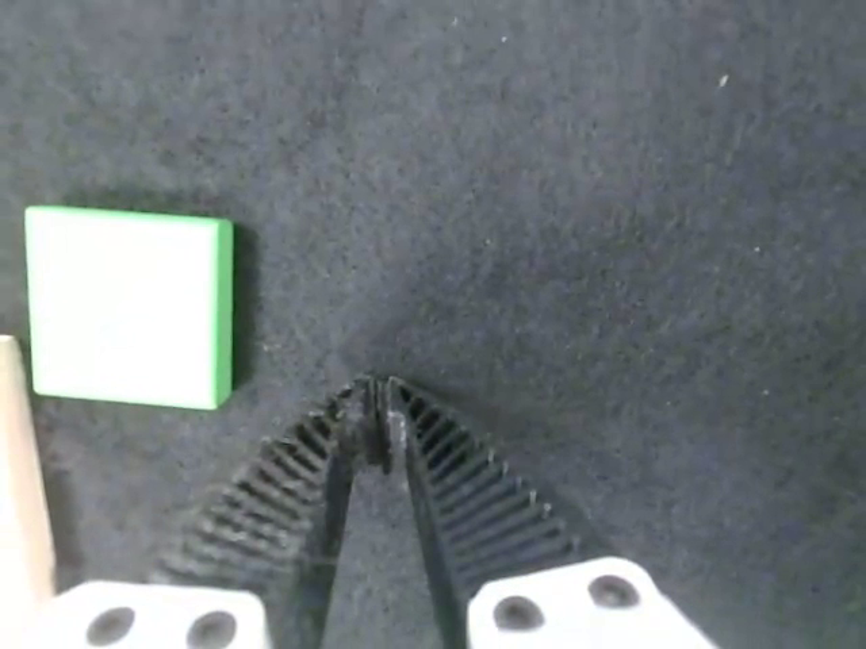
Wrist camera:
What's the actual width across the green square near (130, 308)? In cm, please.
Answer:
approximately 4 centimetres
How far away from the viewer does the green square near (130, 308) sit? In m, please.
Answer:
approximately 0.11 metres
